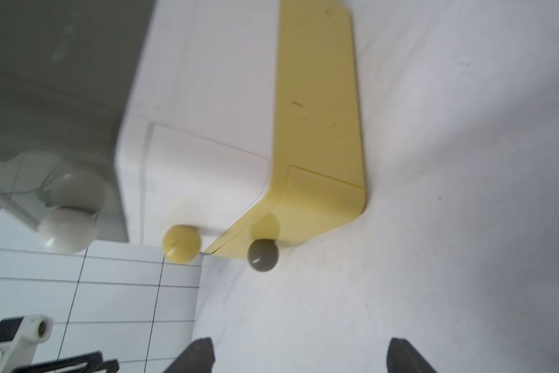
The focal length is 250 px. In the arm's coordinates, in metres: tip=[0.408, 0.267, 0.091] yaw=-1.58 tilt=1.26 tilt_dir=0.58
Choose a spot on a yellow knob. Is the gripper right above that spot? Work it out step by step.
Yellow knob: at (182, 240)
Going straight down, the gripper lands at: (422, 351)
Offset right in the picture ≈ -0.105 m
Offset up in the picture ≈ 0.065 m
Picture right, in the arm's axes = (cos(yaw), sin(yaw)) = (cos(-1.58), sin(-1.58)) = (-0.009, -1.000)
Picture up, in the arm's axes = (-sin(yaw), cos(yaw)) = (1.000, -0.009)
Move = offset right × picture right + offset up × picture up = -0.105 × (-0.009, -1.000) + 0.065 × (1.000, -0.009) = (0.066, 0.104) m
Goal = tip + move = (0.408, 0.267) + (0.066, 0.104) = (0.474, 0.371) m
Length of the move = √(0.066² + 0.104²) = 0.123 m
Lined up (within 0.02 m)? 0.123 ≥ 0.02, so no
